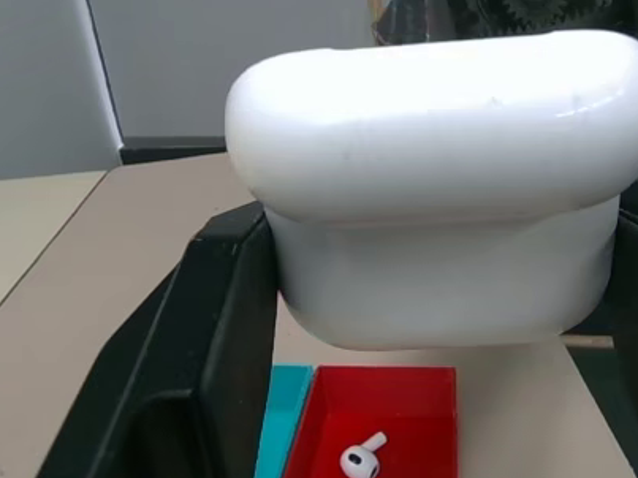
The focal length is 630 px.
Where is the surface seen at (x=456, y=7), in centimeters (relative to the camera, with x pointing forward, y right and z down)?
(15.4, 3.5, -6.0)

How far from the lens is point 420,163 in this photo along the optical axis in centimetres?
7.1

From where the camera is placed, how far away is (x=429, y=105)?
0.228 ft

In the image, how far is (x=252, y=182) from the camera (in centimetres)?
7.6

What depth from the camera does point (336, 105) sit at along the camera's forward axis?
0.071m

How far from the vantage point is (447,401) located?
33.5cm

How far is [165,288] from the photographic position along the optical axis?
78mm

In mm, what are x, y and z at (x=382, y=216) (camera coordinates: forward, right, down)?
(77, 8, -3)

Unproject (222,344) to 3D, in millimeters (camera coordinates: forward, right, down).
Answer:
(69, -10, 11)

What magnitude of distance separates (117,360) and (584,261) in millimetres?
59

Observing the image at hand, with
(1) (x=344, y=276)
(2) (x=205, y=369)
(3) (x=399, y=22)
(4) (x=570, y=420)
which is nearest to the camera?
(2) (x=205, y=369)

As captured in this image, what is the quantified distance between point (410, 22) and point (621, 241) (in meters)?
0.074

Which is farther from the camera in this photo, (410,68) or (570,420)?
(570,420)

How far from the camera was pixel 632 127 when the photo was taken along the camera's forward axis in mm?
66

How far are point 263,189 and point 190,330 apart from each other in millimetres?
18

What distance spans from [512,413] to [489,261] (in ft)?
0.901

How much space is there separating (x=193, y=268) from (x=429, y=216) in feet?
0.098

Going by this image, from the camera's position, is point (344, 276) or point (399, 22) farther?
point (399, 22)

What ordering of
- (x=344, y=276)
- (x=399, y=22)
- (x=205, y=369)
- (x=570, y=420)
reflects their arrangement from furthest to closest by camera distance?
(x=570, y=420) > (x=399, y=22) > (x=344, y=276) > (x=205, y=369)

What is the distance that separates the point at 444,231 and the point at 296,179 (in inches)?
0.92

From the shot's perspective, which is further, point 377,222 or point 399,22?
point 399,22

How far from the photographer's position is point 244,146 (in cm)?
7.5

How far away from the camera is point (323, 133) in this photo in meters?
0.071
